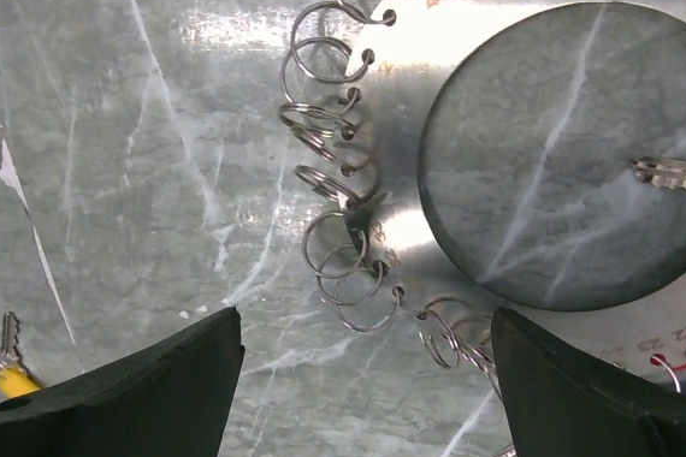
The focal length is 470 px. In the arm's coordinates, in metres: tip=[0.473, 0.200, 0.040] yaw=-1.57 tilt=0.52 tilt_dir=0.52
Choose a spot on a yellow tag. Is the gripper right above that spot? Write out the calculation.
Yellow tag: pixel (10, 381)
Where the gripper would land: (385, 286)
Offset right in the picture ≈ -0.205 m
Offset up in the picture ≈ -0.083 m
Picture right, in the arm's axes = (cos(yaw), sin(yaw)) = (cos(-1.57), sin(-1.57)) = (0.001, -1.000)
Picture up, in the arm's axes = (-sin(yaw), cos(yaw)) = (1.000, 0.001)
Move = offset right × picture right + offset up × picture up = -0.205 × (0.001, -1.000) + (-0.083) × (1.000, 0.001) = (-0.083, 0.205) m
New position = tip + move = (0.473, 0.200) + (-0.083, 0.205) = (0.390, 0.405) m
Length of the move = √((-0.083)² + 0.205²) = 0.221 m
Lined up (within 0.02 m)? 0.221 ≥ 0.02, so no
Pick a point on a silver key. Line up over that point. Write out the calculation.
Silver key: pixel (666, 172)
Where the gripper would land: (385, 286)
Offset right in the picture ≈ 0.080 m
Offset up in the picture ≈ 0.047 m
Picture right, in the arm's axes = (cos(yaw), sin(yaw)) = (cos(-1.57), sin(-1.57)) = (0.001, -1.000)
Picture up, in the arm's axes = (-sin(yaw), cos(yaw)) = (1.000, 0.001)
Move = offset right × picture right + offset up × picture up = 0.080 × (0.001, -1.000) + 0.047 × (1.000, 0.001) = (0.047, -0.080) m
New position = tip + move = (0.473, 0.200) + (0.047, -0.080) = (0.520, 0.120) m
Length of the move = √(0.047² + (-0.080)²) = 0.093 m
Lined up before moving (within 0.02 m)? 0.093 ≥ 0.02, so no
